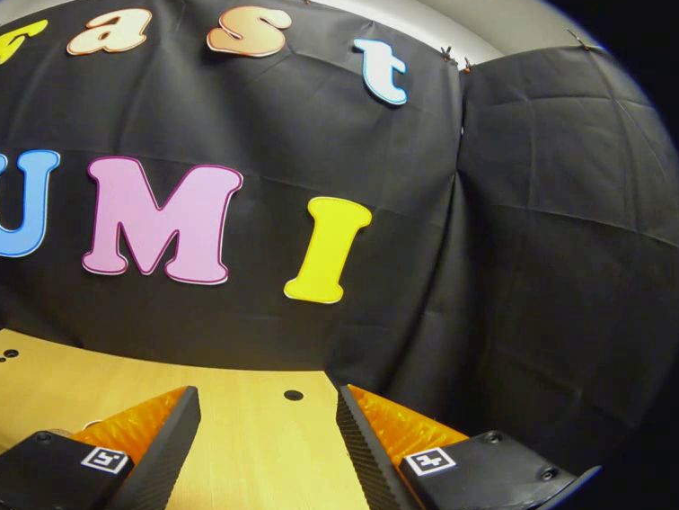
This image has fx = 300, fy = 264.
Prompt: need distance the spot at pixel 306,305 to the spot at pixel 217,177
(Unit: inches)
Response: 16.4 inches

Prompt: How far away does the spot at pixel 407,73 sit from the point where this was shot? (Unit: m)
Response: 0.703 metres

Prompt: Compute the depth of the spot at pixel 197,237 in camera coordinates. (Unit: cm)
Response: 57.1 centimetres

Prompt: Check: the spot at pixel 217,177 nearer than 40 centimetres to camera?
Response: No

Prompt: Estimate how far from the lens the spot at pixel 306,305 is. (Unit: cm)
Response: 73.0 centimetres

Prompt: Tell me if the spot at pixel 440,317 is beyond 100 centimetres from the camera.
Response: No

